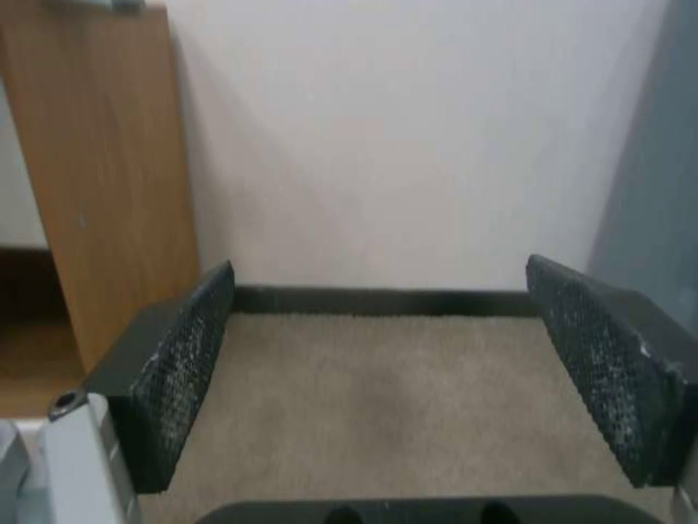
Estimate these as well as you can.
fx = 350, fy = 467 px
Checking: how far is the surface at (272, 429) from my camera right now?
56.7 cm
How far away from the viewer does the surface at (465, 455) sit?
56.2 cm
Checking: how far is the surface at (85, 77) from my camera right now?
37.1 cm
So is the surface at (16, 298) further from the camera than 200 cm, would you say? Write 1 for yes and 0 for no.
0
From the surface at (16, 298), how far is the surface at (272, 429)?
50.2 cm
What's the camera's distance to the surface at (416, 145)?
62.2 cm
